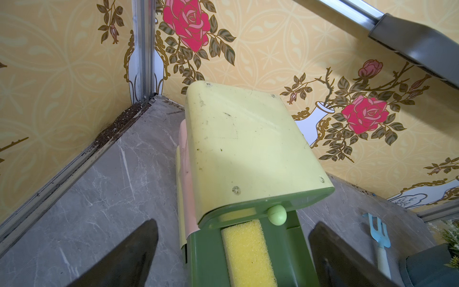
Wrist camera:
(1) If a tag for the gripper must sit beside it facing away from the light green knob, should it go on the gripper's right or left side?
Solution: Left
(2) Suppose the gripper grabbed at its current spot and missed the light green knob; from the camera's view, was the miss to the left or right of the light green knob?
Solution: Left
